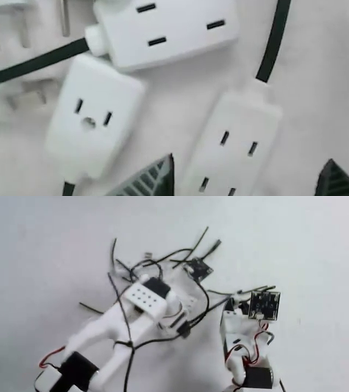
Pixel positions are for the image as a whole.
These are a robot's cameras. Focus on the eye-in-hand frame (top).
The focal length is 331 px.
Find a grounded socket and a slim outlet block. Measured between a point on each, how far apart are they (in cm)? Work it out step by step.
Grounded socket: pixel (92, 114), depth ~ 14.0 cm
Slim outlet block: pixel (230, 159), depth ~ 15.5 cm
Difference in the image plane ~ 6.4 cm
Depth difference = 15.5 - 14.0 = 1.5 cm
Straight-line distance = sqrt(difference in the image plane**2 + depth difference**2) = sqrt(6.4**2 + 1.5**2) = 6.6 cm
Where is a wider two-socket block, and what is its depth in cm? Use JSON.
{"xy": [165, 13], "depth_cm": 12.7}
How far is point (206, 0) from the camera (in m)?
0.126
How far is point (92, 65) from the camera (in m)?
0.135
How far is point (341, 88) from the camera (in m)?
0.153
